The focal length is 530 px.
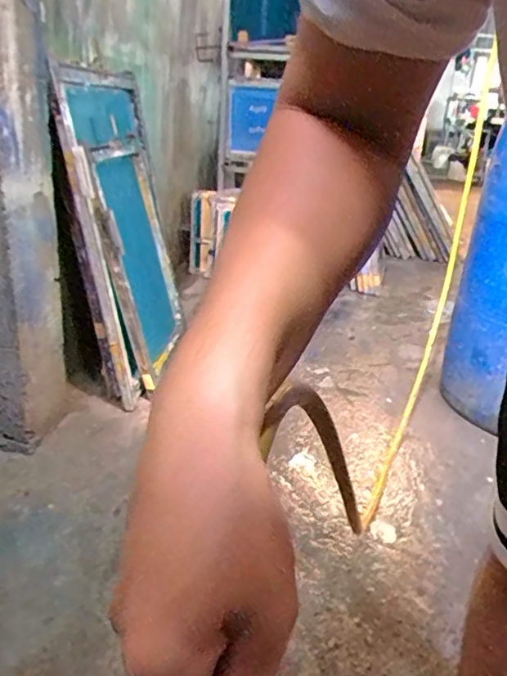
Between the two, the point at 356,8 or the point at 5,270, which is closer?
the point at 356,8

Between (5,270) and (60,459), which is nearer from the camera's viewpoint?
(5,270)

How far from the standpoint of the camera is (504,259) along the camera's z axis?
1.449 m

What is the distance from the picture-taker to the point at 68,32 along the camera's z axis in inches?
56.32

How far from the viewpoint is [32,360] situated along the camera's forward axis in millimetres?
1278

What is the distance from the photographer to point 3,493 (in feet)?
3.912

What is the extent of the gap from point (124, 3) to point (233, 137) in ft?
3.332

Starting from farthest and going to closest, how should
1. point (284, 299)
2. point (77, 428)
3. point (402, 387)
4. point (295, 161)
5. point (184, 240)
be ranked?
point (184, 240) → point (402, 387) → point (77, 428) → point (295, 161) → point (284, 299)

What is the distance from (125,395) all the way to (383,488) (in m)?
0.780

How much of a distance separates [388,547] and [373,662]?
0.870 ft

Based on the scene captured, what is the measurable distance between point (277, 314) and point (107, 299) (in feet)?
4.340

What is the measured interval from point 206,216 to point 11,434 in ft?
6.086

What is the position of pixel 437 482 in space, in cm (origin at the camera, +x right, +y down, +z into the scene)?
(46.4, 36.3, 134.0)

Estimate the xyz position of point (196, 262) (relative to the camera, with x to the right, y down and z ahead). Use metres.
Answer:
(-0.306, -0.408, 2.867)

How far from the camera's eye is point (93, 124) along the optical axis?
1441mm

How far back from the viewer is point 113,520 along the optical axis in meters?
1.158

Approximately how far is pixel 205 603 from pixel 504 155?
1524mm

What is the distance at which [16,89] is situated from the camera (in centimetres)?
113.8

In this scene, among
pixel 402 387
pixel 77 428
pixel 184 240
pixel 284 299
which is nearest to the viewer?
pixel 284 299

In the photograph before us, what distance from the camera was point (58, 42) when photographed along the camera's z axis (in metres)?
1.352

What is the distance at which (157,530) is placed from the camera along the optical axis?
0.199 meters

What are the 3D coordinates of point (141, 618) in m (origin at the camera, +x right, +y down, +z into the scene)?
(-0.041, 0.102, 0.194)

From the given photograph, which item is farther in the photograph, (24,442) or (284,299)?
(24,442)
